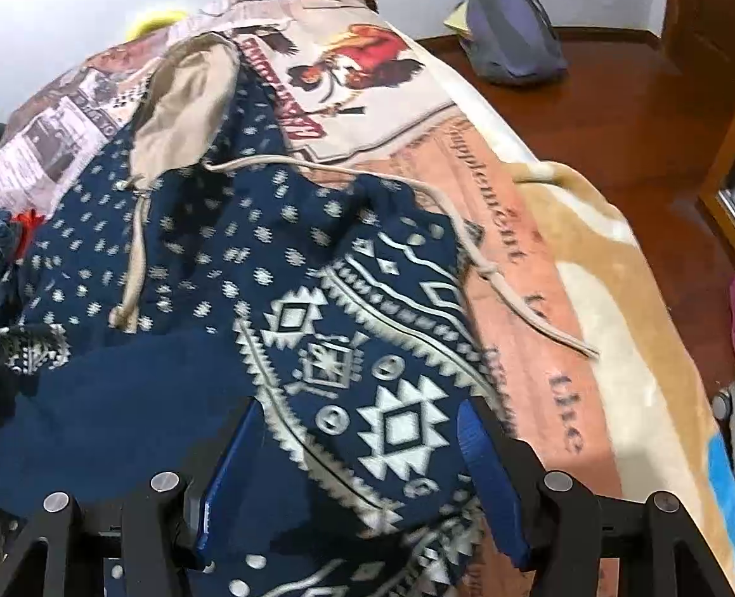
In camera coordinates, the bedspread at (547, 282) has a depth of 7.3 inches.
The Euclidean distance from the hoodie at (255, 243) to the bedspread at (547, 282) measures 7.0 inches.
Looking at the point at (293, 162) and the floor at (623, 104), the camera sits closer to the point at (293, 162).
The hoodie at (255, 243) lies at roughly 9.7 inches from the camera.
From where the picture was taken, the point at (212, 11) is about 19.6 inches away.
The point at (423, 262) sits 7.8 inches from the camera.
